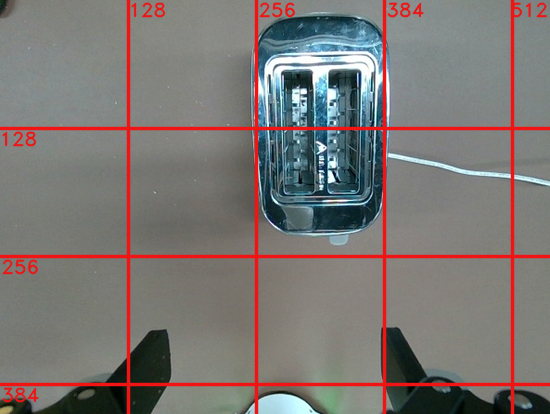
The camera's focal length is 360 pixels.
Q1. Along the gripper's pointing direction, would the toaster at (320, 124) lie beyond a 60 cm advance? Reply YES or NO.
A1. NO

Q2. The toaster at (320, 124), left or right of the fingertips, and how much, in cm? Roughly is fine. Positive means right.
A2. +4

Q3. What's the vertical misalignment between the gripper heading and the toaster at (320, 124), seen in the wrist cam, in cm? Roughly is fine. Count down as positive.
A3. -12

